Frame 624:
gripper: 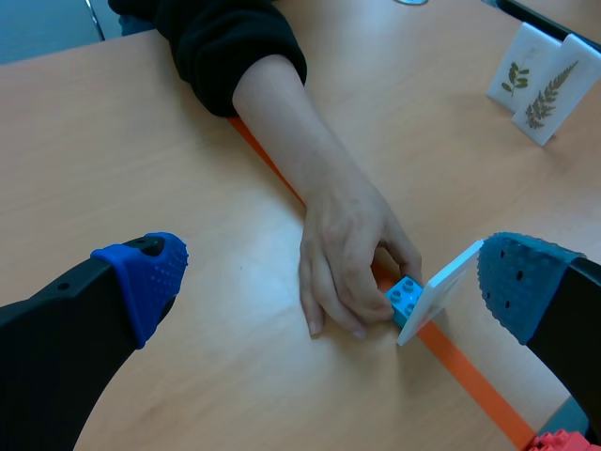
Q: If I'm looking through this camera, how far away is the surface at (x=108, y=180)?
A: about 371 millimeters
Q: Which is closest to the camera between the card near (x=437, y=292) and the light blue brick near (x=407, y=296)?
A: the card
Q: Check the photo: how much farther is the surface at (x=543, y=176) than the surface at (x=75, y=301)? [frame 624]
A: about 342 millimeters
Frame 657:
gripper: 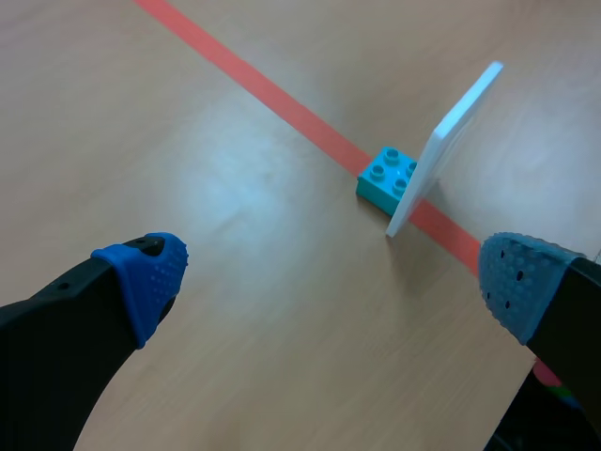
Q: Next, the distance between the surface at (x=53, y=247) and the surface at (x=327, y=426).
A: about 178 millimeters
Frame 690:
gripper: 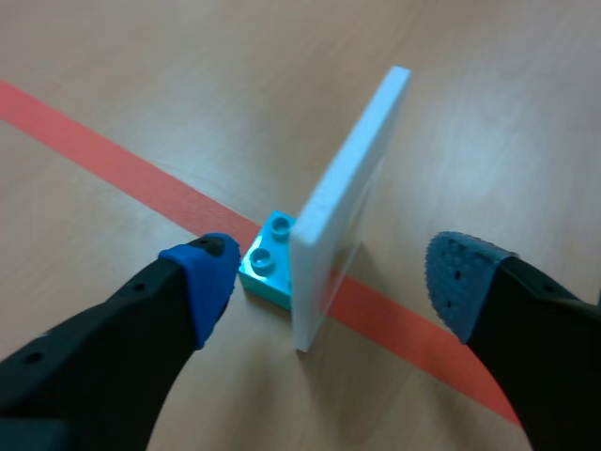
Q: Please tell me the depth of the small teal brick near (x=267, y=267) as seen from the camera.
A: about 141 millimeters
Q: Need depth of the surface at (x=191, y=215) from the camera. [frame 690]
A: about 167 millimeters
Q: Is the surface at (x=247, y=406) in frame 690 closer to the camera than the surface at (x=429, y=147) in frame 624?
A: yes
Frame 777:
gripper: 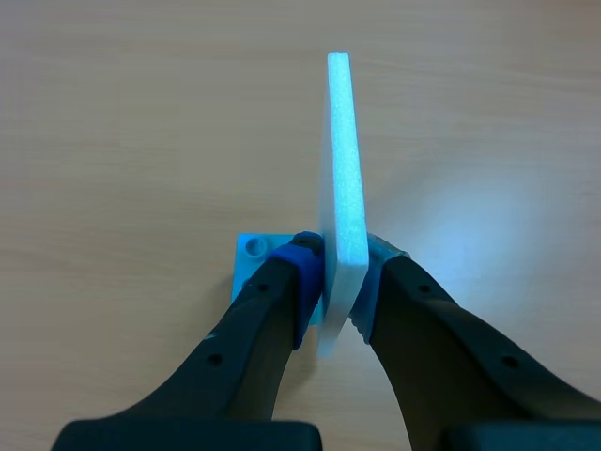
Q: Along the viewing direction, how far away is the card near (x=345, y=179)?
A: about 91 millimeters
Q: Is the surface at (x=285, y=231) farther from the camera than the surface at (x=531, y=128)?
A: no
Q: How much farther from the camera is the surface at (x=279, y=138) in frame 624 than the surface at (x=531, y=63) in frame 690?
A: 120 millimeters
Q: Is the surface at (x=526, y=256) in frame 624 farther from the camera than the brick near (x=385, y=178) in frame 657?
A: no
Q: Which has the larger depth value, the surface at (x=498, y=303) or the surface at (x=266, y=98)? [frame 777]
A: the surface at (x=266, y=98)
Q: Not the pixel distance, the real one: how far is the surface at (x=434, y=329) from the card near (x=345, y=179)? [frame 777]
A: about 40 millimeters
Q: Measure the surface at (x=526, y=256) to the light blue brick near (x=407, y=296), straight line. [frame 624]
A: about 222 millimeters
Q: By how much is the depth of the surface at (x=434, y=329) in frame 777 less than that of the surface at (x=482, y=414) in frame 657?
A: 113 millimeters
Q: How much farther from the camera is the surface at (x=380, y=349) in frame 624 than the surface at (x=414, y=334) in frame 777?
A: 208 millimeters
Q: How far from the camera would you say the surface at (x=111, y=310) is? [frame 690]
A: about 76 millimeters
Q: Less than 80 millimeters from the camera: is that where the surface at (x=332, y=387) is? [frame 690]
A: no
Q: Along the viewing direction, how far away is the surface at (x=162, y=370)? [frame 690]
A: about 94 millimeters
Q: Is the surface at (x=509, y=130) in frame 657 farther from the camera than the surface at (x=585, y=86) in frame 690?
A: yes
